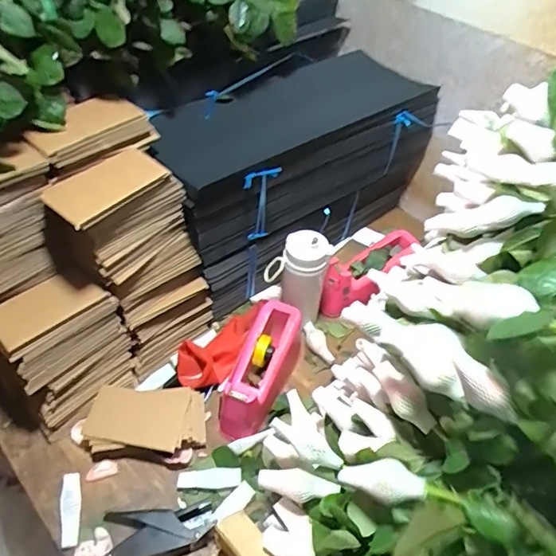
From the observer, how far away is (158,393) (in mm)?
711

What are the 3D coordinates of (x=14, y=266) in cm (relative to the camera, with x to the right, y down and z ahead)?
(-34.5, -1.5, 61.2)

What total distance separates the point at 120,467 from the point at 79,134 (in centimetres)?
46.4

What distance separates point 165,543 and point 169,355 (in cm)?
28.7

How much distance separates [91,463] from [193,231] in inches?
14.53

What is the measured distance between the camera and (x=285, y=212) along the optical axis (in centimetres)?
79.0

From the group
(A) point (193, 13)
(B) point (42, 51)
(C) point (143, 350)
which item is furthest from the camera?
(C) point (143, 350)

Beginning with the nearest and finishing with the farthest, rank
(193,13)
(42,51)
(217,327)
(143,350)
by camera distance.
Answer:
(42,51) → (193,13) → (143,350) → (217,327)

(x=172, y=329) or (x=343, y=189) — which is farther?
(x=343, y=189)

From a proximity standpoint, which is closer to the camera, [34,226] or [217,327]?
[34,226]

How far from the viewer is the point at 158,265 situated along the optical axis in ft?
2.238

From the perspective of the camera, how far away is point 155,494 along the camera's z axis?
25.80 inches

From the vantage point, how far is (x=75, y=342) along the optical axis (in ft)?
2.087

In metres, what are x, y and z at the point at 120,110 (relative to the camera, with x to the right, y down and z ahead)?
(-0.218, -0.232, 0.646)

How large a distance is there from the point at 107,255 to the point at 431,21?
691mm

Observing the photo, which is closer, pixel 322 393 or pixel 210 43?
pixel 322 393

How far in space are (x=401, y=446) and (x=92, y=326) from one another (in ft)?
1.413

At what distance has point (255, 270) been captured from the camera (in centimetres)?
82.9

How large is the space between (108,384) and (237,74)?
55.2 centimetres

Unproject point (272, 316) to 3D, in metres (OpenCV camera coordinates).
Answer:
(-0.008, 0.062, 0.744)

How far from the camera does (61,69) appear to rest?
2.036 ft

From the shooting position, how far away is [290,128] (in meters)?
0.861

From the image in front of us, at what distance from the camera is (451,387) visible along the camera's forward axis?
43.5cm
